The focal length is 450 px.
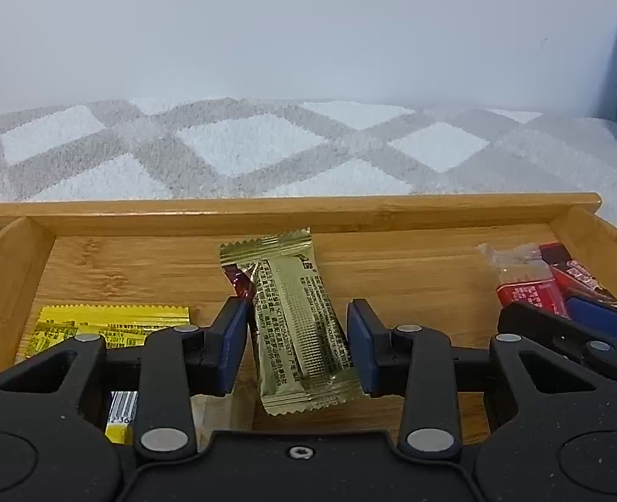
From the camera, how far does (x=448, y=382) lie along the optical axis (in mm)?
81

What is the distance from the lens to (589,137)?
408 millimetres

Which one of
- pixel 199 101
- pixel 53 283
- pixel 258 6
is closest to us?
pixel 53 283

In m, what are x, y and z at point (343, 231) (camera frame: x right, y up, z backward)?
(0.019, 0.010, -0.246)

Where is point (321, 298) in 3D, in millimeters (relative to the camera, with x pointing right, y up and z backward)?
(5, -17, -159)

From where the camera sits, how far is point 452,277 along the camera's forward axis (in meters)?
0.228

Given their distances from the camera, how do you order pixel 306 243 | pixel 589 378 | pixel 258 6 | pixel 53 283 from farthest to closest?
pixel 258 6 → pixel 53 283 → pixel 306 243 → pixel 589 378

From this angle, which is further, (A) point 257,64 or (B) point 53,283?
(A) point 257,64

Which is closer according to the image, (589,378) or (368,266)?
(589,378)

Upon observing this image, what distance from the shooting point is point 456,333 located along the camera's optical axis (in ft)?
0.672

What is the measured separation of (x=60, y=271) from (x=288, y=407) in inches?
5.89

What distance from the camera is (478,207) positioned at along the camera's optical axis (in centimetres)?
24.8

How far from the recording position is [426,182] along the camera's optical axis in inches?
12.22

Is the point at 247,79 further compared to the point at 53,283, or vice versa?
the point at 247,79

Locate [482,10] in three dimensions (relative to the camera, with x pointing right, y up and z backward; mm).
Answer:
(177, 235, -384)

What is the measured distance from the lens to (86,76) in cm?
39.0

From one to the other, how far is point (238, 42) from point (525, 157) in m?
0.280

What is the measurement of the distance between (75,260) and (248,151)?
15.7cm

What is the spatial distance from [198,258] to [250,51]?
10.08 inches

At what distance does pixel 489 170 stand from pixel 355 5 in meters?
0.195

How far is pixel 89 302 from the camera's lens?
0.202 m

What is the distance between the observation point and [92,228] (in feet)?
0.748

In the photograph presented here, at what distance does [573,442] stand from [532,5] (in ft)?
1.542
